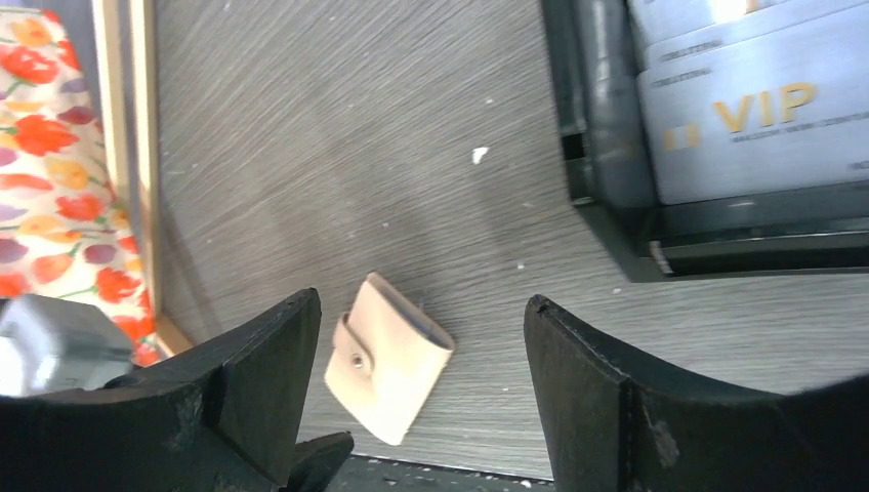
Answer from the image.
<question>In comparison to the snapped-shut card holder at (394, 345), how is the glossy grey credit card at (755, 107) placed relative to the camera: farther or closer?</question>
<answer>closer</answer>
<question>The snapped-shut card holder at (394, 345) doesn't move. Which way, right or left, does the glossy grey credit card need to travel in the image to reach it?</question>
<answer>left</answer>
